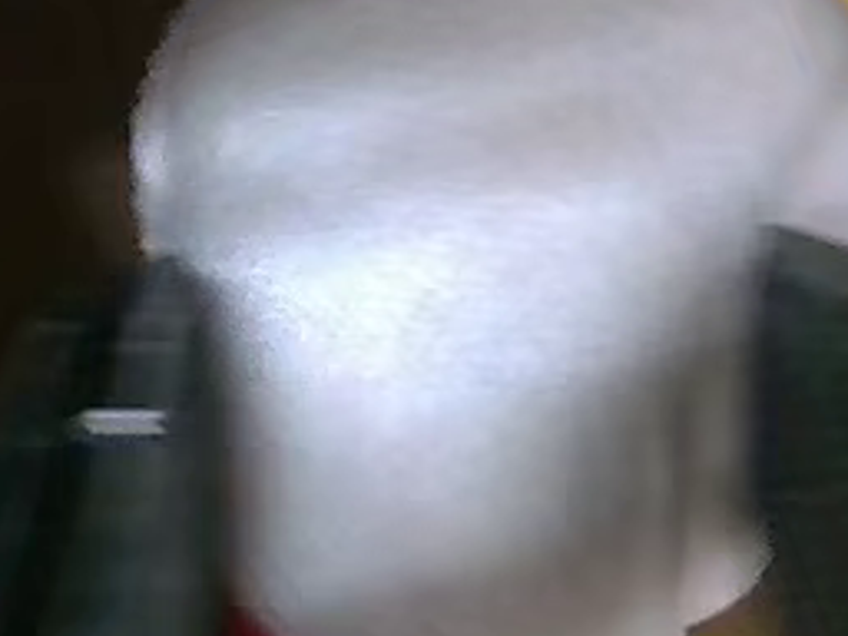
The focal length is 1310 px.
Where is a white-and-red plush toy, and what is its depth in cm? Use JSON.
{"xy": [488, 332], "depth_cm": 8.7}
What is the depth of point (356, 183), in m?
0.09
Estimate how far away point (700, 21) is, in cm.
9.8
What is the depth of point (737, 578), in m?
0.10
